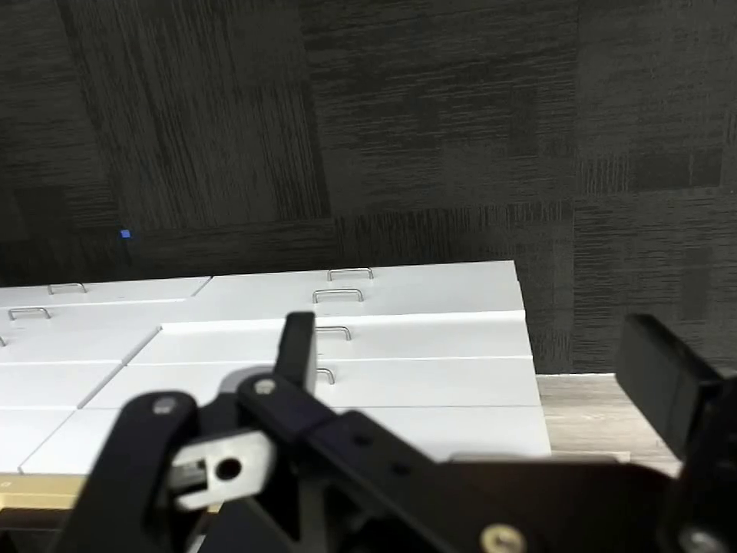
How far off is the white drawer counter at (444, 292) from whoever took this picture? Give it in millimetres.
Estimated at 1246 millimetres.
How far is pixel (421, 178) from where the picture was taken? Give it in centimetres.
Around 145.2 centimetres.
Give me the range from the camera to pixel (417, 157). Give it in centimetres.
Somewhere near 143.0 centimetres.
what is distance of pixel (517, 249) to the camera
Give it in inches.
Roughly 58.7 inches from the viewpoint.
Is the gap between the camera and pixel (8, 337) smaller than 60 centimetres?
Nope.
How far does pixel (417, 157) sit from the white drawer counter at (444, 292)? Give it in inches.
roughly 15.2 inches
